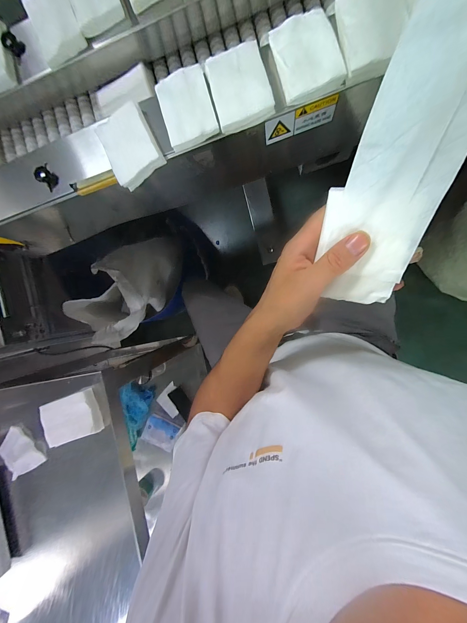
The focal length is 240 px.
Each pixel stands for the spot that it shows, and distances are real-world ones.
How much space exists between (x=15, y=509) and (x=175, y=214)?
883 millimetres

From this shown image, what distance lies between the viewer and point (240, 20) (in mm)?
402

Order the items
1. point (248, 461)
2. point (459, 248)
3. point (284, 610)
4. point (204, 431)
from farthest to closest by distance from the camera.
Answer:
1. point (459, 248)
2. point (204, 431)
3. point (248, 461)
4. point (284, 610)

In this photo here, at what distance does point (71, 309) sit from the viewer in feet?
2.76

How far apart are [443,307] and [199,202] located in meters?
1.39

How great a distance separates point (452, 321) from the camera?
4.056 ft

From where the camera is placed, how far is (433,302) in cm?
131.0

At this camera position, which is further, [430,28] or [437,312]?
[437,312]

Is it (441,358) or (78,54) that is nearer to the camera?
(78,54)

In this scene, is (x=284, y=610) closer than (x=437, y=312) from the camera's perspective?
Yes

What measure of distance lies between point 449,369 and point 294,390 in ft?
4.92

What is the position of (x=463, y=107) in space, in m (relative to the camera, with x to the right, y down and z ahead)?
(0.148, -0.131, 0.153)

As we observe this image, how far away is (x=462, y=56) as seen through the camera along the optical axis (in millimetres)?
141

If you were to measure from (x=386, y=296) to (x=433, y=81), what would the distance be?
0.499 ft

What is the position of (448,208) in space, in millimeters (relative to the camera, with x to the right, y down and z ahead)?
(684, -329, 758)

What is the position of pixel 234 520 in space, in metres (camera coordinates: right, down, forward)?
(0.001, 0.162, 0.185)

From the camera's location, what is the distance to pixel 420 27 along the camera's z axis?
14.4 cm

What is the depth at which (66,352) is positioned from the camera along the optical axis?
1.03 meters

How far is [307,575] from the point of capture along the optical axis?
0.462ft

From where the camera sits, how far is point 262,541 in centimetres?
16.4

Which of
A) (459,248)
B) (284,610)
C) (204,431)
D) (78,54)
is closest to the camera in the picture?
(284,610)

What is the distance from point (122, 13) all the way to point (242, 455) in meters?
0.63

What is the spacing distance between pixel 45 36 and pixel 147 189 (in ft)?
1.48
